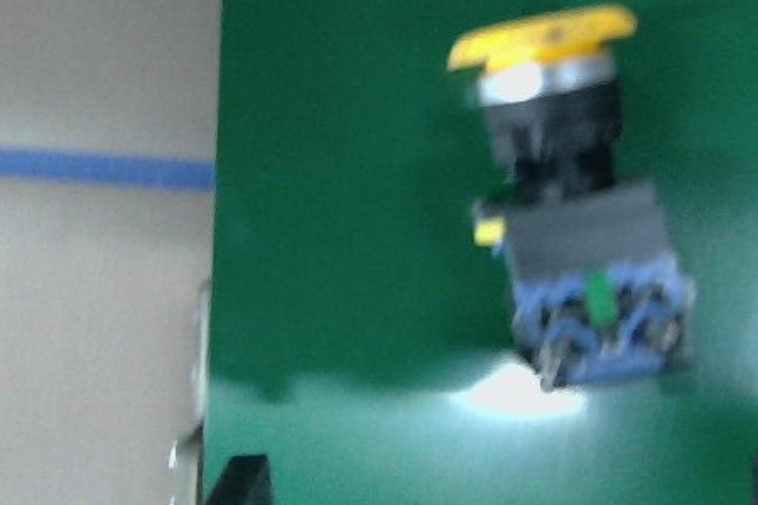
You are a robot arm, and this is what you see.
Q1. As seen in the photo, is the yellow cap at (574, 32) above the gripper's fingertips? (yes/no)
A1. Yes

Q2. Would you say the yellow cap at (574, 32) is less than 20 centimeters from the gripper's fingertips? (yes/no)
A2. Yes

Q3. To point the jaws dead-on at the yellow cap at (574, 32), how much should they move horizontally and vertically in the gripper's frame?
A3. Right 1.2 centimeters, up 8.8 centimeters

